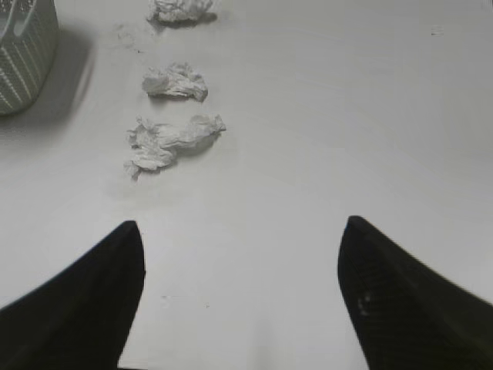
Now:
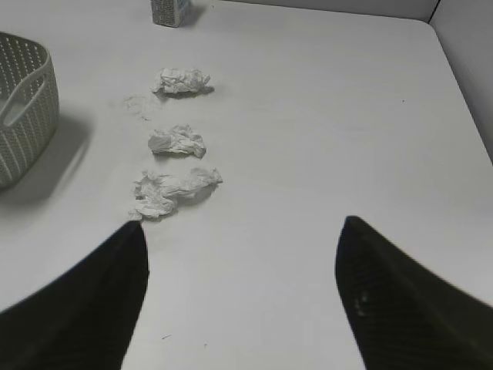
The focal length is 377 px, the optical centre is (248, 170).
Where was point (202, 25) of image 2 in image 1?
out of view
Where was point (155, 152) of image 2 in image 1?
[150, 94]
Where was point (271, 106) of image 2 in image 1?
[281, 39]
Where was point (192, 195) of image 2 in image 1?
[193, 145]
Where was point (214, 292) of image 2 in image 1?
[216, 251]
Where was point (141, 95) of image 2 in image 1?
[133, 24]
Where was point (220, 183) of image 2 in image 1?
[223, 131]
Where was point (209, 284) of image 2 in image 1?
[210, 243]
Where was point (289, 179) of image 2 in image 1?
[298, 128]
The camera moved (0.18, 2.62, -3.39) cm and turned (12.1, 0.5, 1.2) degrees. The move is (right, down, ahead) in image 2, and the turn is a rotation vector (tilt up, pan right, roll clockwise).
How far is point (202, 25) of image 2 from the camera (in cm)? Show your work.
In image 1: out of view, so can't triangulate
Depth: about 58.6 cm
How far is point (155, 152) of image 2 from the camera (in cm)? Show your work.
In image 1: (150, 94)
Lens distortion: small
With the camera's turn undone = (150, 94) rotated by (-12.1, -0.5, -1.2) degrees = (148, 177)
Disparity in y = 177 - 152 = 25 px
Pixels from centre = 177 - 170 = 7 px
Depth = (focal length * move down - pixels from centre * move ahead) / disparity = (377 * 2.62 - 7 * (-3.39)) / 25 = (987.74 - (-23.73)) / 25 = 1011.47 / 25 = 40.5 cm
